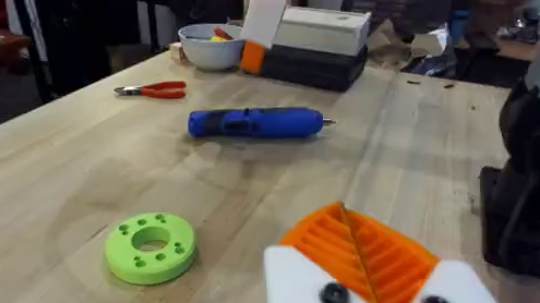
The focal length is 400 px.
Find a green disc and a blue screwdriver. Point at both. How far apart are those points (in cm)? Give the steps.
Green disc: pixel (151, 243), depth ≈ 41.1 cm
Blue screwdriver: pixel (266, 123), depth ≈ 59.0 cm
Offset in the image plane ≈ 20.5 cm
Depth offset = 59.0 − 41.1 = 17.9 cm
Straight-line distance = √(offset in the image plane² + depth offset²) = √(20.5² + 17.9²) = 27.2 cm
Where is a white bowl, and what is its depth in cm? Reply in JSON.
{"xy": [216, 56], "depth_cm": 82.0}
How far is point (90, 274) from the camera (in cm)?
38.1
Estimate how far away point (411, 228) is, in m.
0.45
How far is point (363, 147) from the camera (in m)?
0.60
